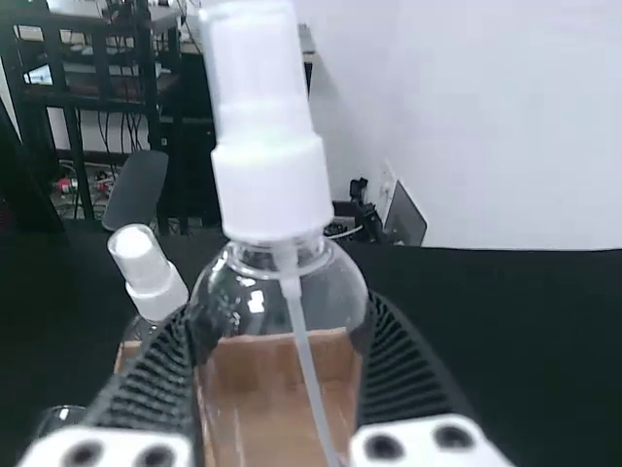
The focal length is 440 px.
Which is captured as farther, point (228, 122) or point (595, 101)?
point (595, 101)

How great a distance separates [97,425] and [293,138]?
6.4 centimetres

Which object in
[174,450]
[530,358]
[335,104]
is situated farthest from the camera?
[335,104]

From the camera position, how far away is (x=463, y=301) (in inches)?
14.22

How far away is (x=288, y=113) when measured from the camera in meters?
0.087

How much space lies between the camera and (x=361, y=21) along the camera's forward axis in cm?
151.7

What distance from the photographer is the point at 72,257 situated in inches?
14.01

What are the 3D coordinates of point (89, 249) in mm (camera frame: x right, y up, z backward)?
(-178, -18, -365)

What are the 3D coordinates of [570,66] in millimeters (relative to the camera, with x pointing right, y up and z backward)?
(378, 230, -632)

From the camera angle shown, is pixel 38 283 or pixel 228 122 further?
pixel 38 283

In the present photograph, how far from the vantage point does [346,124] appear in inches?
69.32

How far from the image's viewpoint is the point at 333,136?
1815 millimetres

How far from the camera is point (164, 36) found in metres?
1.302

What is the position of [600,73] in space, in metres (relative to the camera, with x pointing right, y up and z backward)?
(0.383, 0.201, -0.575)

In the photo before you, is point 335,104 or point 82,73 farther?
point 335,104

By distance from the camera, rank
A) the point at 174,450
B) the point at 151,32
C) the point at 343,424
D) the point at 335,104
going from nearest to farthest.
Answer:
the point at 174,450 → the point at 343,424 → the point at 151,32 → the point at 335,104

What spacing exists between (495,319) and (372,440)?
30.5 centimetres

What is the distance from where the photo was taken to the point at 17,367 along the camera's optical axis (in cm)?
27.5

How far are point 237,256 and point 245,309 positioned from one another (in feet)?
0.041

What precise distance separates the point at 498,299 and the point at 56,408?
12.81 inches

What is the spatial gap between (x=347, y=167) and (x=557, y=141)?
3.984 ft

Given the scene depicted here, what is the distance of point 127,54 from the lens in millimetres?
1198

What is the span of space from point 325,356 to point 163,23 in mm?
1297
